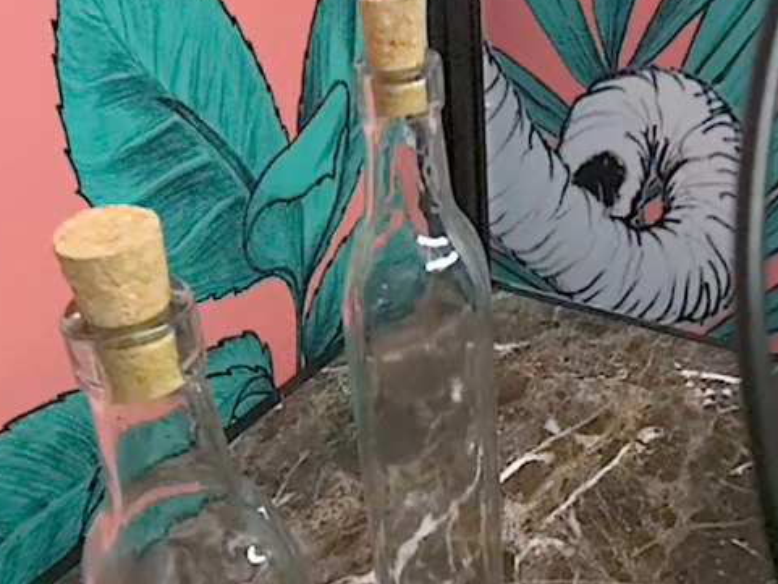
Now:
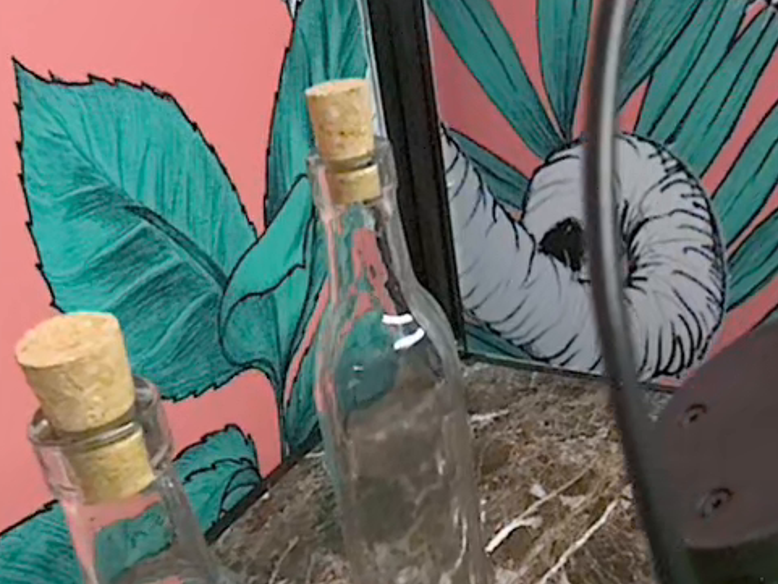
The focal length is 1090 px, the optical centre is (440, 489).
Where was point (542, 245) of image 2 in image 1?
[576, 176]
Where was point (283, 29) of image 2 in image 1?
out of view
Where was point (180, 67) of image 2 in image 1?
out of view
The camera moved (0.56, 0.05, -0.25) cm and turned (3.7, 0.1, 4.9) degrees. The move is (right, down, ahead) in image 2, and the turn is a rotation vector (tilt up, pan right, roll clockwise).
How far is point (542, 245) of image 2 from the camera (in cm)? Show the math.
In image 1: (576, 176)
Lens distortion: small, but non-square pixels can throw off triangulation
Depth ≈ 81.4 cm
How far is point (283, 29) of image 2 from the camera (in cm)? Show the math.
In image 1: out of view, so can't triangulate
Depth ≈ 70.2 cm
